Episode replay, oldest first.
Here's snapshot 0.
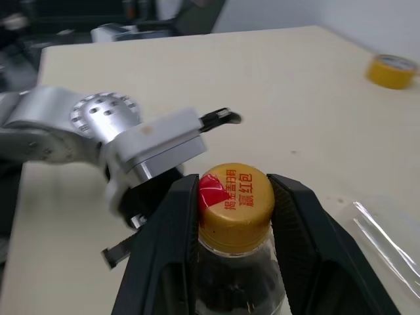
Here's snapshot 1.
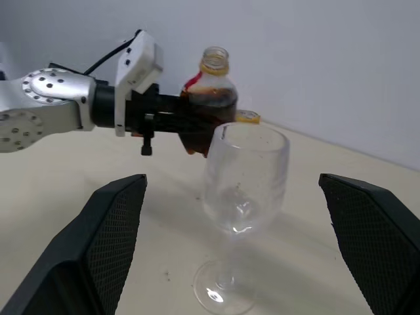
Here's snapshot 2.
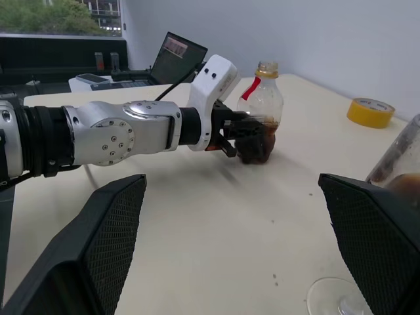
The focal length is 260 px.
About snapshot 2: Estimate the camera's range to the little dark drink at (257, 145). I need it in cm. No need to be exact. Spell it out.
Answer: thirty-seven centimetres
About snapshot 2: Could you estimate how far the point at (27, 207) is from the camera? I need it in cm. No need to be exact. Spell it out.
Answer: twenty-eight centimetres
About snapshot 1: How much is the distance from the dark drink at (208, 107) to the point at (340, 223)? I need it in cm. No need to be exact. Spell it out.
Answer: twenty-one centimetres
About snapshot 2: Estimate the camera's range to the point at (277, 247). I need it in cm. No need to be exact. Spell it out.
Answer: twenty-seven centimetres
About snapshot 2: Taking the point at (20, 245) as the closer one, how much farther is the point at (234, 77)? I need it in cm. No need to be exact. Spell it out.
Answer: seven centimetres
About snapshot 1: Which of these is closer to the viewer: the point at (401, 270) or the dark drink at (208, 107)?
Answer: the point at (401, 270)
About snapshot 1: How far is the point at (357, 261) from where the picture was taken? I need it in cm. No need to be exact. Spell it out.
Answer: eight centimetres
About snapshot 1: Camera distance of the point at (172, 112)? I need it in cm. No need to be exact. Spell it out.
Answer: twenty-eight centimetres
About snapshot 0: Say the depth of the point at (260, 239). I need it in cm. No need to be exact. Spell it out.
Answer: nine centimetres
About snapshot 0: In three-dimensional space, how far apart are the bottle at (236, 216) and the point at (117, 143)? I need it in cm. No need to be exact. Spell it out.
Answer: eight centimetres
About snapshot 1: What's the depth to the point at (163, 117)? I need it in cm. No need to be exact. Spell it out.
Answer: twenty-eight centimetres
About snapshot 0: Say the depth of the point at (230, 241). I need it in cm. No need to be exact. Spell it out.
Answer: eight centimetres
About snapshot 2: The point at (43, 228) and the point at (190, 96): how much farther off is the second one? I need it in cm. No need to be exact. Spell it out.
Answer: eight centimetres
